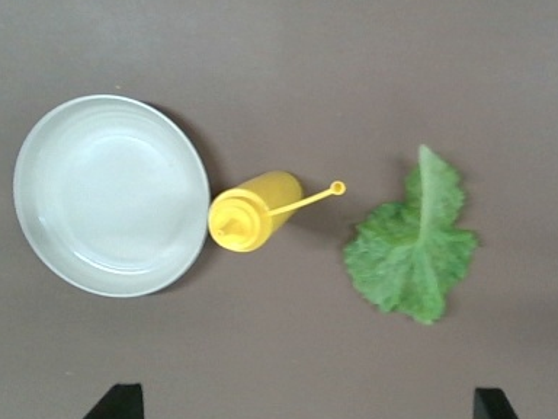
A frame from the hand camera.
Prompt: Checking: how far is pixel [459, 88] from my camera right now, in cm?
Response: 49.8 centimetres

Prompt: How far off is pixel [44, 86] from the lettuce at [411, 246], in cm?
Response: 39.6 centimetres

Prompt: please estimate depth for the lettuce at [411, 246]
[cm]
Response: 50.9 centimetres

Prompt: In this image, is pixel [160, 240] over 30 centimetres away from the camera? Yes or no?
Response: yes

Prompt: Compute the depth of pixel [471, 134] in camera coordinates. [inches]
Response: 19.8 inches

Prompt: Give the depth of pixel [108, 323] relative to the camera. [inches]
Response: 24.6 inches

